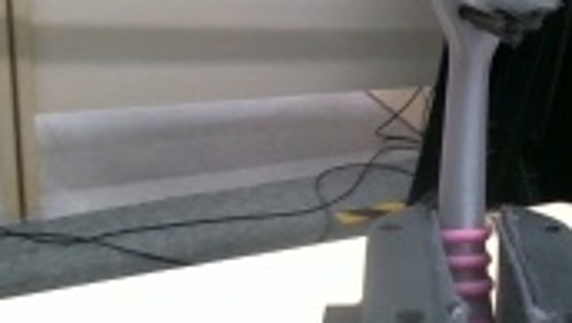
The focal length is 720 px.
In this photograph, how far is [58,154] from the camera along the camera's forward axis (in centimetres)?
171.7

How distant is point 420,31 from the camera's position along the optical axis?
6.152 ft

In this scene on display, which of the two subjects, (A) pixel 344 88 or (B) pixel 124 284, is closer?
(B) pixel 124 284

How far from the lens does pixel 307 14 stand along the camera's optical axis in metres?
1.688

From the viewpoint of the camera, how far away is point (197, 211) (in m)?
1.770

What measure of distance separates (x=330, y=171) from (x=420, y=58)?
0.401m

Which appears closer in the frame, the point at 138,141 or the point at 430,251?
the point at 430,251

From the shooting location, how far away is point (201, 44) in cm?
160.5

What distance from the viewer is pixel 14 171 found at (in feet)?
5.069

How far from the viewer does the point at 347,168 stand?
2067 mm

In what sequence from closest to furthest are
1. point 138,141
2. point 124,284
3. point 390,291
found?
point 390,291
point 124,284
point 138,141

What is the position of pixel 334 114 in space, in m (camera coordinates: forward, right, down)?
(2.118, 0.147, -0.133)

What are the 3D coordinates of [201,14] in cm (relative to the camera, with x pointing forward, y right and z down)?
(156.8, -16.7, -30.0)

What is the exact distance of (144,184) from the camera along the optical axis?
1813 mm

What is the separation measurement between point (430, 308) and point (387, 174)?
201.8 cm

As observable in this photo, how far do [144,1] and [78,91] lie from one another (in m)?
0.223

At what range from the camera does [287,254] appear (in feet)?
1.596

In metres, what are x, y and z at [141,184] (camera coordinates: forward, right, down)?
(1.810, -0.338, 0.060)

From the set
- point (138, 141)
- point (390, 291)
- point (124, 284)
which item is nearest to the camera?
point (390, 291)

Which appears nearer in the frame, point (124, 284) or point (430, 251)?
point (430, 251)

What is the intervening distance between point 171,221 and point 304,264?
1.270 metres

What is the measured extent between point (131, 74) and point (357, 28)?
0.548 metres

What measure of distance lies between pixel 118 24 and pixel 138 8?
0.051 meters
